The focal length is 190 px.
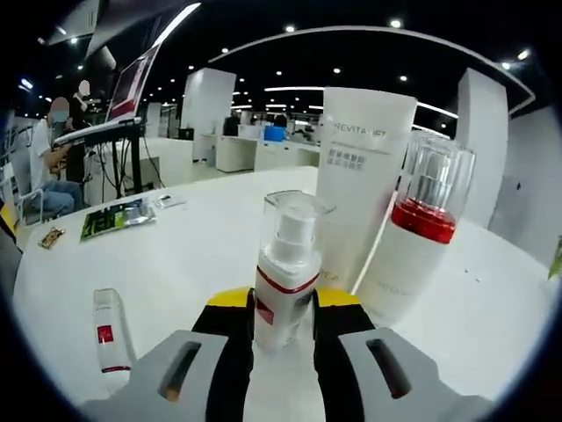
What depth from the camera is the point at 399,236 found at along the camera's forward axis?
0.248ft

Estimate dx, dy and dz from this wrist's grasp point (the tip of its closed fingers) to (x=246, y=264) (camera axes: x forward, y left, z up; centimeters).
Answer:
(8.4, 5.5, -1.2)

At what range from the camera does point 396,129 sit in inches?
3.12

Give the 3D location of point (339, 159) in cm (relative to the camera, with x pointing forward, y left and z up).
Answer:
(10.0, -3.2, 2.7)

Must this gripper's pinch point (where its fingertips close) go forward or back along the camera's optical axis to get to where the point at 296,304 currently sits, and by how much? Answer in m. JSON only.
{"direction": "back", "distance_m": 0.037}

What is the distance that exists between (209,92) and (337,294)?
16.061ft

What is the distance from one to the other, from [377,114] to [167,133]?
592.5 cm

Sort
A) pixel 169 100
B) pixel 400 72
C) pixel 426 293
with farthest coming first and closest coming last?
pixel 169 100, pixel 400 72, pixel 426 293

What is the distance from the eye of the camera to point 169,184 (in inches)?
64.88

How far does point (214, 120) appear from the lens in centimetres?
398.9

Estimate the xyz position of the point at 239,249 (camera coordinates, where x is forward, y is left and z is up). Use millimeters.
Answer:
(237, 57, -55)

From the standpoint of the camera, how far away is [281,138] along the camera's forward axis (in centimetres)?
293.6

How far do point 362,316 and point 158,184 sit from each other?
2039 millimetres

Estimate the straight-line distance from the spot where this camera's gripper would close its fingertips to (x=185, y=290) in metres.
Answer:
0.115

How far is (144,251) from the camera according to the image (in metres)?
0.190

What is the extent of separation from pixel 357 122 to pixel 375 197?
43mm

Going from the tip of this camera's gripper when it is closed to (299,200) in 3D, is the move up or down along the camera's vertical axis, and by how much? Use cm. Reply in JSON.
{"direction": "up", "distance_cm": 5.9}

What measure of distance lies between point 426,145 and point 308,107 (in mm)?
5796

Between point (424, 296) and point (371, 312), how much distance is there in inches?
6.45

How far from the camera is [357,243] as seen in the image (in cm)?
10.0

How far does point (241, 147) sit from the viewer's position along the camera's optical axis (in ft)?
11.539

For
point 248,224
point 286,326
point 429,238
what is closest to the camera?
point 429,238

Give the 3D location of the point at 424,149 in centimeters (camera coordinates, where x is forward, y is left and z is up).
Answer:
(7.0, -7.2, 3.0)

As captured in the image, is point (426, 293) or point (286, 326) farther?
point (426, 293)

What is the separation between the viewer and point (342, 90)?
9.3 centimetres

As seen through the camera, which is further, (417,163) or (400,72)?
(400,72)

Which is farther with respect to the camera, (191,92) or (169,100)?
(169,100)
